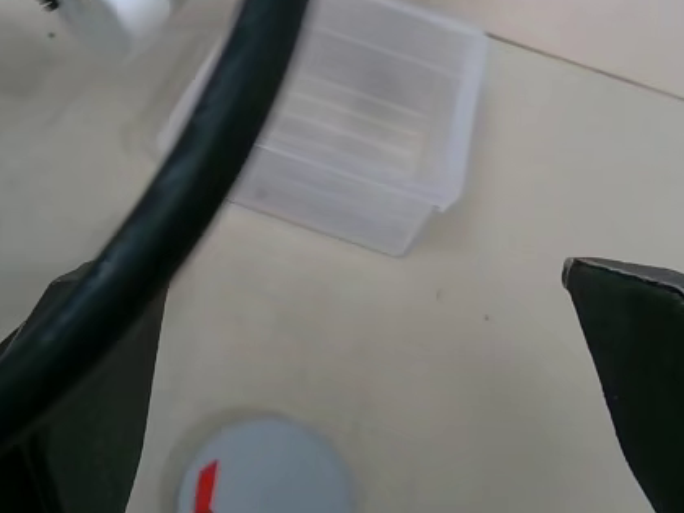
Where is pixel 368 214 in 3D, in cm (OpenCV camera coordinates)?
(1.0, -1.6, 24.1)

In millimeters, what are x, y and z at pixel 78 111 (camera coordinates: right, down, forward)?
(-107, -59, 251)

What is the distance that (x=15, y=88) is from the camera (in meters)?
0.25

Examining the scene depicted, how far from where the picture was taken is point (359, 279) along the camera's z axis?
9.57 inches

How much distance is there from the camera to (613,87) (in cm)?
34.0

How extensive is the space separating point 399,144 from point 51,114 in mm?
145

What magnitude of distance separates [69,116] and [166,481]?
0.15 meters

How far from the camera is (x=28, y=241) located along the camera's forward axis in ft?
0.72

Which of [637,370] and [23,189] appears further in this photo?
[23,189]

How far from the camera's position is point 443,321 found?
0.784 ft

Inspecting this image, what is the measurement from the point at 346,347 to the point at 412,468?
4.5 centimetres

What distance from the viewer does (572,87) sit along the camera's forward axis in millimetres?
331

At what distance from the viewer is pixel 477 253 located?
260 mm

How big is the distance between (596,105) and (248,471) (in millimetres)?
251

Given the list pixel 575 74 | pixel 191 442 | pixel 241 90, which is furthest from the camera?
pixel 575 74

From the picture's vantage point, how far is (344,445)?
0.21 metres

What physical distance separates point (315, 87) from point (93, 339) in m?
0.23

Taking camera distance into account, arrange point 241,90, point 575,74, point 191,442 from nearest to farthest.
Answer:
point 241,90
point 191,442
point 575,74

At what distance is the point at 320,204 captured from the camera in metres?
0.24

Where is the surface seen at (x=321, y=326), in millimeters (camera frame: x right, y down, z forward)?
(-8, 24, 229)

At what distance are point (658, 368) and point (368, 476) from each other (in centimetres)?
13.7

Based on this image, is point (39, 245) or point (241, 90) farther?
point (39, 245)

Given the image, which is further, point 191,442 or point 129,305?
point 191,442
